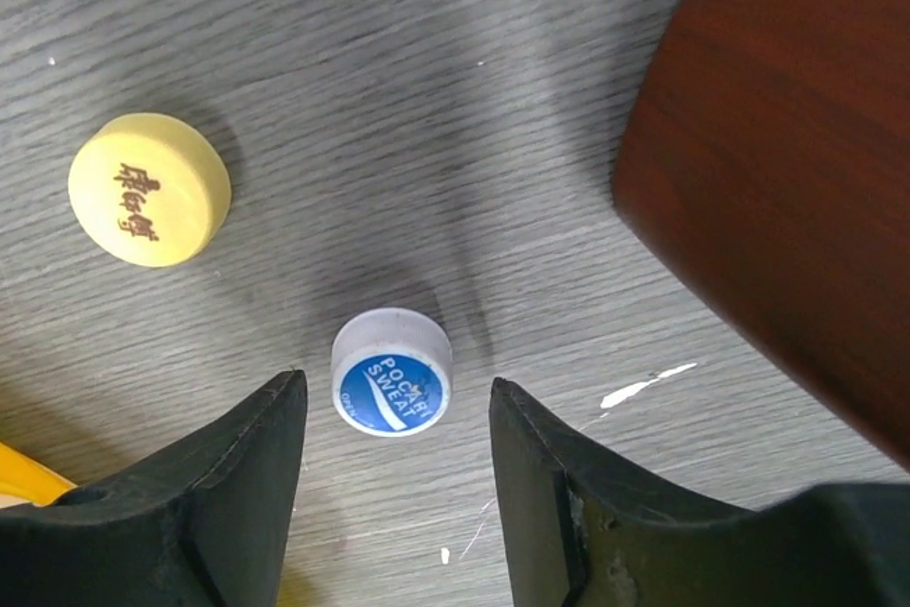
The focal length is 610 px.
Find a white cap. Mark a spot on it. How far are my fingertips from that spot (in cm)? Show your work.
Where the fingertips would meet: pixel (393, 392), depth ≈ 14.9 cm
White cap: pixel (392, 349), depth ≈ 13.7 cm
Ahead = object depth - fingertip depth = 13.7 - 14.9 = -1.2 cm
Right of the fingertips ≈ 0.0 cm
Down from the fingertips ≈ -1.1 cm
Distance = sqrt(ahead^2 + right^2 + down^2) = sqrt((-1.2)^2 + 0.0^2 + (-1.1)^2) = 1.6 cm
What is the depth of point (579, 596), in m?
0.069
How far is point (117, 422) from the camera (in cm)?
16.8
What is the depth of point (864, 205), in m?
0.069
